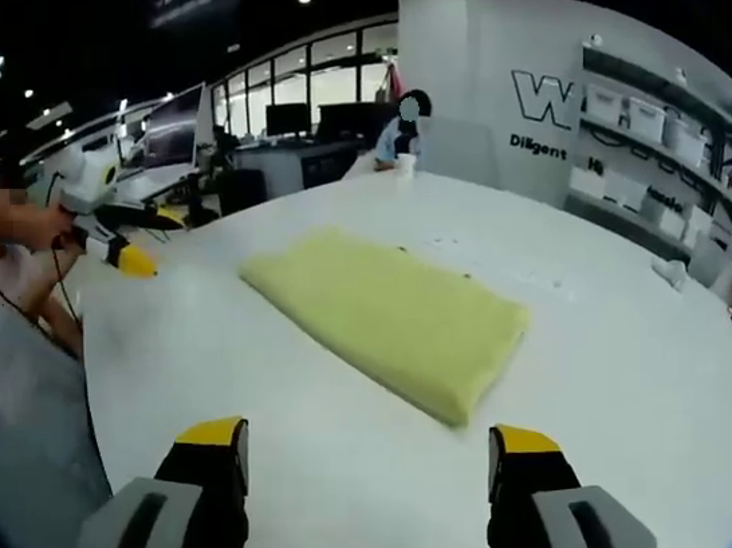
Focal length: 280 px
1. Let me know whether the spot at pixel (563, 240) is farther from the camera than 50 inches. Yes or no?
no
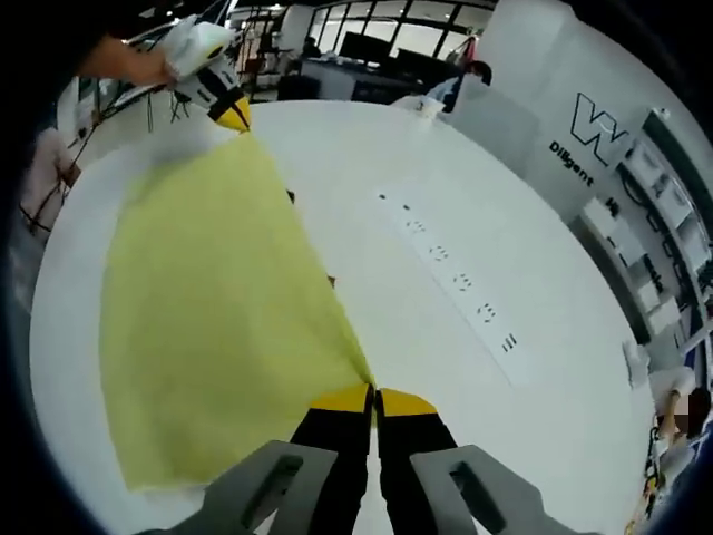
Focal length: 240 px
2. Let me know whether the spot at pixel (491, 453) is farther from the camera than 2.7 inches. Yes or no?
yes
